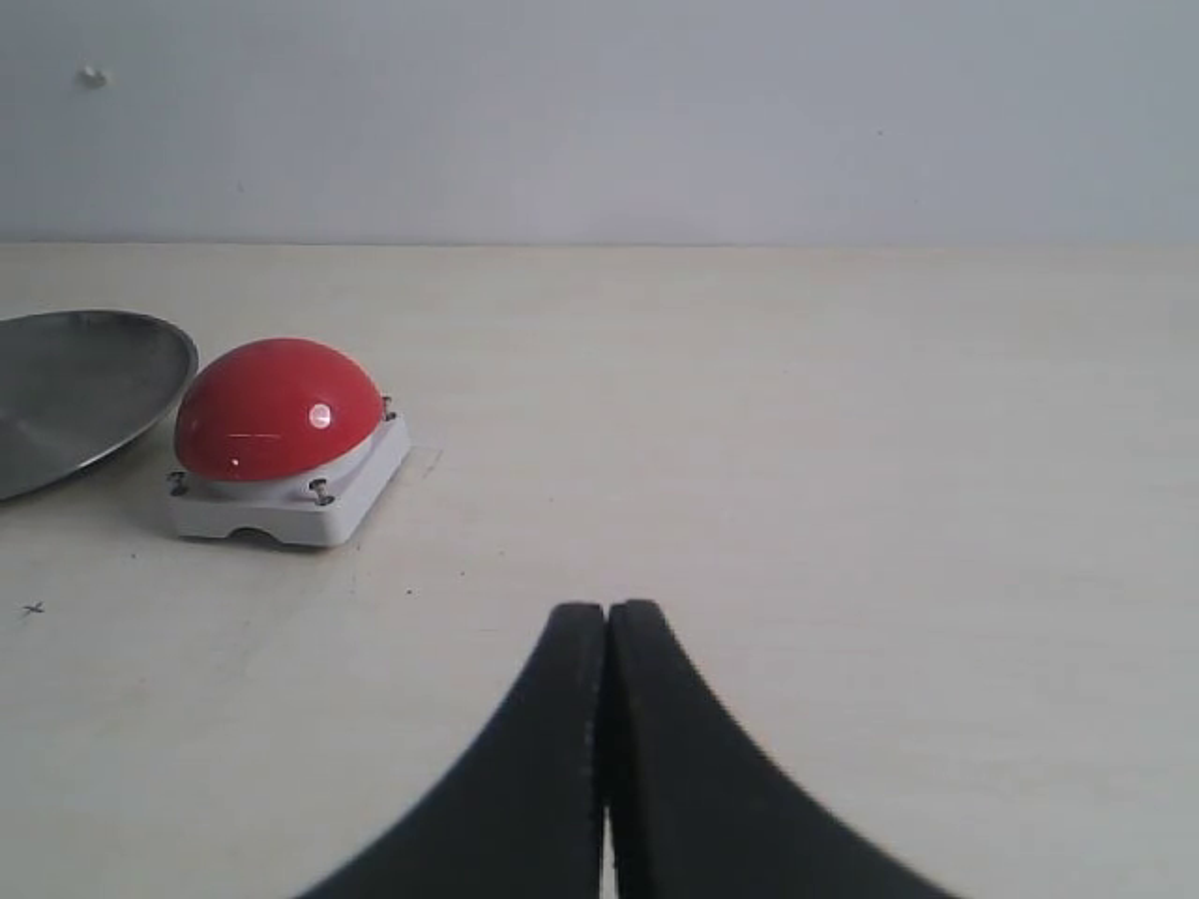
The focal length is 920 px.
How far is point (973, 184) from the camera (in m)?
0.64
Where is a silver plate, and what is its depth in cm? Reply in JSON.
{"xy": [88, 379], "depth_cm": 54.8}
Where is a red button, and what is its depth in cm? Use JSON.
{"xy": [281, 407], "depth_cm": 39.8}
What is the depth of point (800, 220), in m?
0.67
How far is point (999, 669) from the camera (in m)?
0.34
